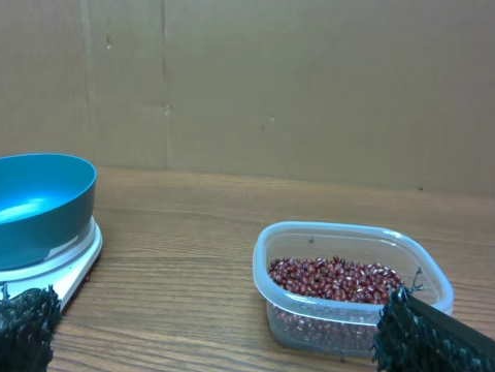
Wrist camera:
what side of the blue bowl at pixel x=3, y=210 is the gripper on, horizontally speaking, in this image?
right

Would going 410 mm forward take the gripper's fingertips beyond the blue bowl at pixel x=3, y=210? (Y/N)
Y

